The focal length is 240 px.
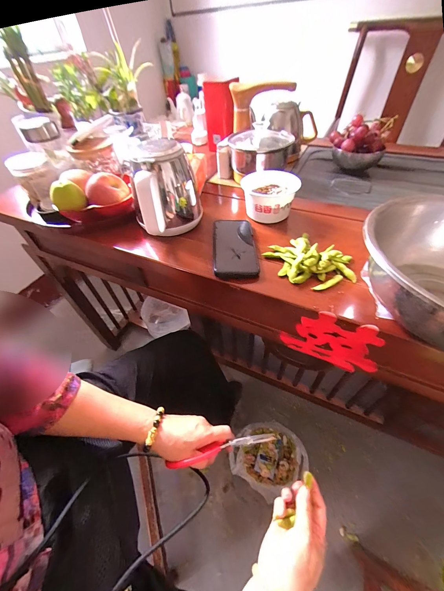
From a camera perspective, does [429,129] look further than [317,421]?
Yes

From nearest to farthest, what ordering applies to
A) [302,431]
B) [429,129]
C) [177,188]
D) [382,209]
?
[382,209]
[177,188]
[302,431]
[429,129]

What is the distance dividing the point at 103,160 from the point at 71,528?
66.2cm

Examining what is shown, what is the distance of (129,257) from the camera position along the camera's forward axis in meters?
0.479

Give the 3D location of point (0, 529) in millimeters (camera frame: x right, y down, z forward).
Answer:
(-174, 185, 190)

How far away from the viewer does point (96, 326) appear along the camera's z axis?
1099 millimetres

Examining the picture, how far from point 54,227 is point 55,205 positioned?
2.06 inches

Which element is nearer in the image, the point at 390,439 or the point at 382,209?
the point at 382,209

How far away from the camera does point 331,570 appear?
0.633m

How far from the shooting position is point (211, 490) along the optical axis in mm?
787

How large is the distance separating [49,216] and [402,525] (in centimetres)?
127.9

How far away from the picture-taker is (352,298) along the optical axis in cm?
37.2

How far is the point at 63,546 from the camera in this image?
0.261 metres

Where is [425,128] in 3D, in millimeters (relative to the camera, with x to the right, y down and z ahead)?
(1064, -875, 1257)

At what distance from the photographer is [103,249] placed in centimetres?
49.5

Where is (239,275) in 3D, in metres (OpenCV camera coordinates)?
(0.028, -0.033, 0.397)

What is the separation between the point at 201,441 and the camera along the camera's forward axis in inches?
13.95

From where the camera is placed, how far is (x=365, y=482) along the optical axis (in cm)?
79.4

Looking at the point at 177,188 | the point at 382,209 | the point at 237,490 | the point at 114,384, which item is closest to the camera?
the point at 382,209

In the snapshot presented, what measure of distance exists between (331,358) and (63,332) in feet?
4.584

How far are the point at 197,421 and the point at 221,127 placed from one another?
871 millimetres

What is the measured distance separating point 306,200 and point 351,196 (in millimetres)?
124

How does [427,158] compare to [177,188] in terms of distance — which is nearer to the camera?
[177,188]
